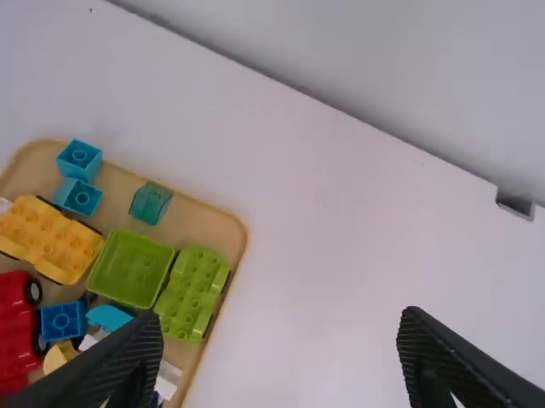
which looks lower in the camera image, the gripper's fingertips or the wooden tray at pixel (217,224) the gripper's fingertips
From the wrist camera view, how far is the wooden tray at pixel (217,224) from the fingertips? roughly 30.7 cm
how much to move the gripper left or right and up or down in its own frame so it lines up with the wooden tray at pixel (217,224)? left 7.4 cm, then down 11.9 cm
